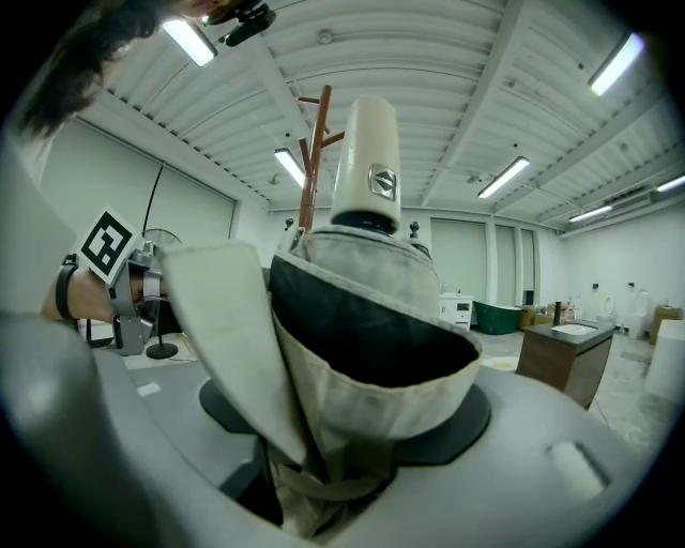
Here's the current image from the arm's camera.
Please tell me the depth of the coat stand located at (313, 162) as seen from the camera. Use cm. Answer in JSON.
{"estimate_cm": 35.9}
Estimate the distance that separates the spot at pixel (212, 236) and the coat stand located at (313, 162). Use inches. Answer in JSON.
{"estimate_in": 128.1}
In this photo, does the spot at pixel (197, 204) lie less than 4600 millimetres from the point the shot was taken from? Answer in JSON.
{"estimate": true}
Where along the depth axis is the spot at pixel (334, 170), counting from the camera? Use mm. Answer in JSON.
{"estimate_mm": 2512}
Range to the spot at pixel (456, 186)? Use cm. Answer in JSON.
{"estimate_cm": 248.9}
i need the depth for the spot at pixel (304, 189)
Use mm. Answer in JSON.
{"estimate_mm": 363}
